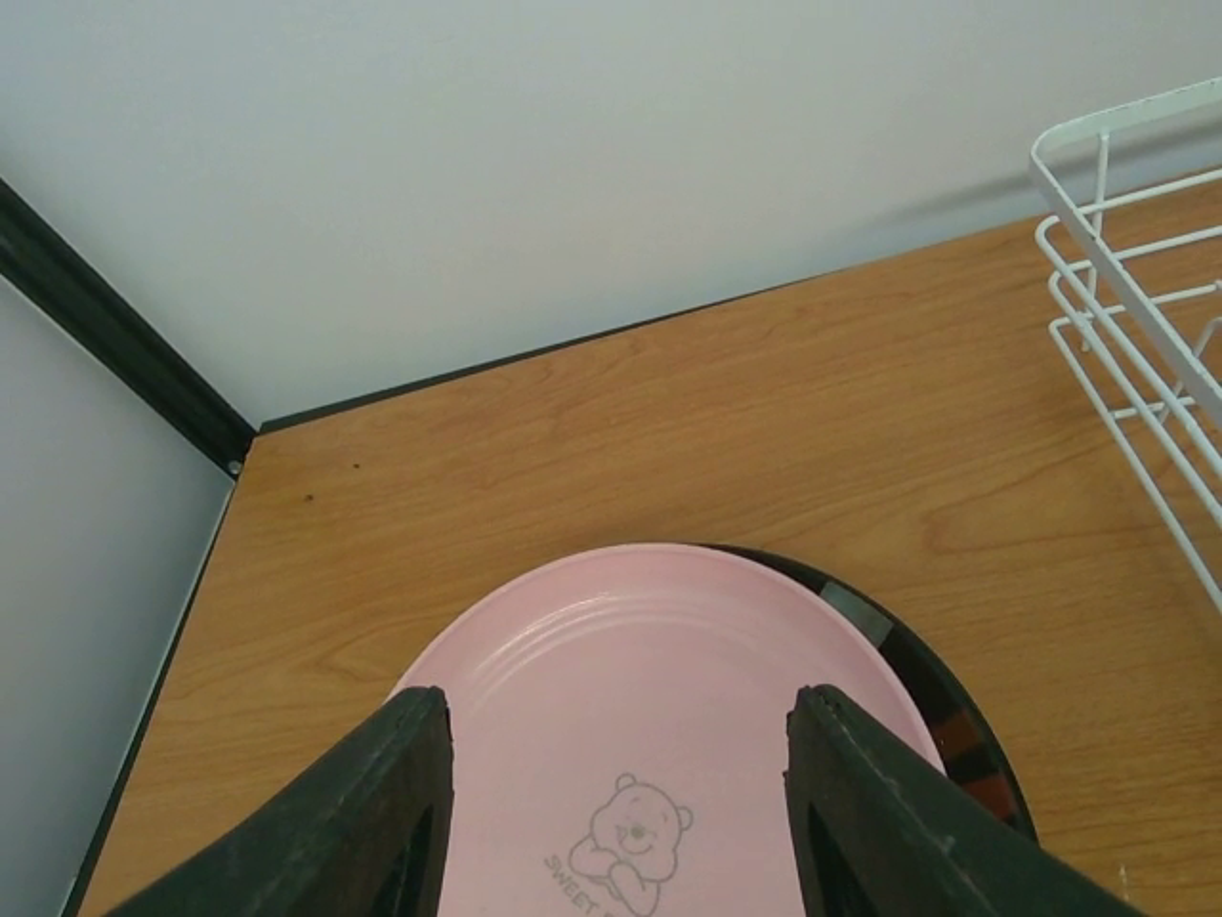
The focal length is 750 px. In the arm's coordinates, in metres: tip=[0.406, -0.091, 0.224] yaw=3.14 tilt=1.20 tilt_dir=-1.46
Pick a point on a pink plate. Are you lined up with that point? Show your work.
Pink plate: at (621, 682)
Where the gripper would land if lowered vertically: below the picture
Offset right in the picture ≈ -0.045 m
Offset up in the picture ≈ 0.092 m
Picture right, in the arm's axes = (cos(yaw), sin(yaw)) = (cos(3.14), sin(3.14)) = (-1.000, 0.002)
Picture up, in the arm's axes = (-sin(yaw), cos(yaw)) = (-0.002, -1.000)
Move = offset right · picture right + offset up · picture up = -0.045 · (-1.000, 0.002) + 0.092 · (-0.002, -1.000) = (0.045, -0.092) m
Goal = tip + move = (0.406, -0.091) + (0.045, -0.092) = (0.451, -0.183) m
Length of the move = √(0.045² + (-0.092)²) = 0.102 m
Lined up (within 0.02 m)? 0.102 ≥ 0.02, so no
